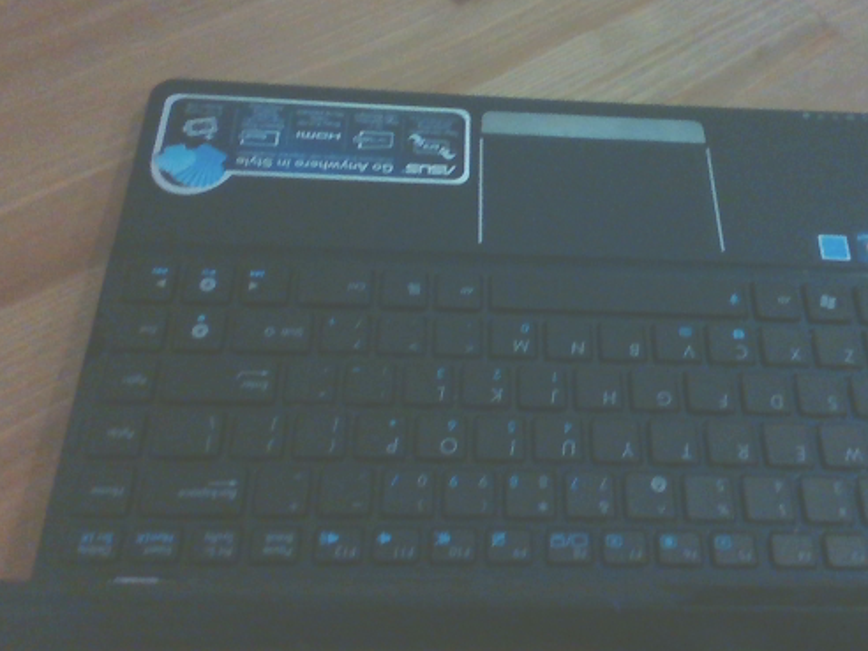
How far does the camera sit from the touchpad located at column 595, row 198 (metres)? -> 0.369 m
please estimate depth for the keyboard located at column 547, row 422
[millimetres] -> 323 mm
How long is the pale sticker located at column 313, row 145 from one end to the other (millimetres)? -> 107 mm
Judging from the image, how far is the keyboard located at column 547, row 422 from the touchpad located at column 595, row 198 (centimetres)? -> 8.5 cm
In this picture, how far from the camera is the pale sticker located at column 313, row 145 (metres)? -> 0.369 m
